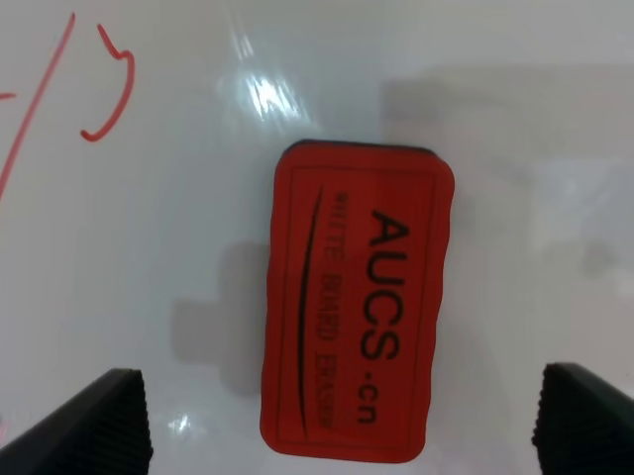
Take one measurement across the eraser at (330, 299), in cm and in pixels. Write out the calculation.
Physical size ≈ 5.4 cm
Edges: (268, 294), (438, 309)
Size in the image = √((438 − 268)² + (309 − 294)²) = 171 px
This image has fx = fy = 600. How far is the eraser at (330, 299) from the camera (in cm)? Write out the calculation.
Distance = focal length × physical size / size in the image = 600 × 5.4 / 171 = 18.9 cm
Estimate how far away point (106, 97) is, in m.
0.20
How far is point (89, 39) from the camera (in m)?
0.20
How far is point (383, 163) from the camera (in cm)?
18.1
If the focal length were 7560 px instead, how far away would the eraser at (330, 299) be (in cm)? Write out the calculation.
Distance = focal length × physical size / size in the image = 7560 × 5.4 / 171 = 238.7 cm
